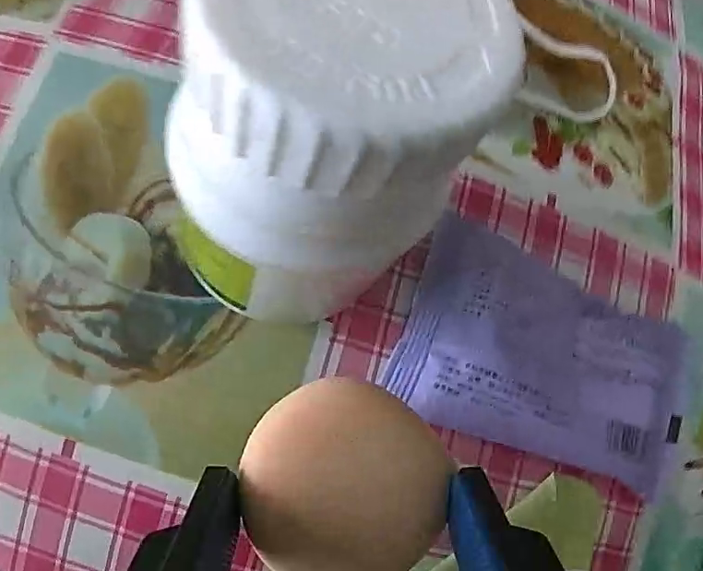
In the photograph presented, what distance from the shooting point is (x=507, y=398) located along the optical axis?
0.505 ft

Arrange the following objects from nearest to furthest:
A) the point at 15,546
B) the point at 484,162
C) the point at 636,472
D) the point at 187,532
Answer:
the point at 187,532, the point at 15,546, the point at 636,472, the point at 484,162

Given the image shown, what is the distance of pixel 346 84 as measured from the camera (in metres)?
0.07

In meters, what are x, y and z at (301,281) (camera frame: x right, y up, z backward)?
(-0.010, 0.001, -0.113)

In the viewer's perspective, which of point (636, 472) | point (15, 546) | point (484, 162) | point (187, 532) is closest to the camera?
point (187, 532)

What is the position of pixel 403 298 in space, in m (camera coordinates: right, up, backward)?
(0.016, -0.004, -0.172)

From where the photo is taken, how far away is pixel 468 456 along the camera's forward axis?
0.530 feet

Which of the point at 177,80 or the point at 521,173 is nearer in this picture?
the point at 177,80

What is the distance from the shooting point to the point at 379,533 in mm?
110

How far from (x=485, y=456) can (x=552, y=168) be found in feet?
0.34

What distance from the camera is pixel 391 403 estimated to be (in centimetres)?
12.0

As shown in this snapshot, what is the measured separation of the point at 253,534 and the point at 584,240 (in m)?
0.15

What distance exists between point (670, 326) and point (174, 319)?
16.4 centimetres

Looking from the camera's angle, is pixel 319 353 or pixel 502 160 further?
pixel 502 160

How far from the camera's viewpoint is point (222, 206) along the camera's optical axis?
0.10m

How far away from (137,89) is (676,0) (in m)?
0.27

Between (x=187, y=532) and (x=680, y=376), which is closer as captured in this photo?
(x=187, y=532)

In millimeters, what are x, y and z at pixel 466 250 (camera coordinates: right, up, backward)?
(34, 11, -168)

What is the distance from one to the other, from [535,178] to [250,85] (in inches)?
5.90

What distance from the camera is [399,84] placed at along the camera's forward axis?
69mm

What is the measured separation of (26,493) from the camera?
0.13 metres

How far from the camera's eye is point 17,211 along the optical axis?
5.93 inches
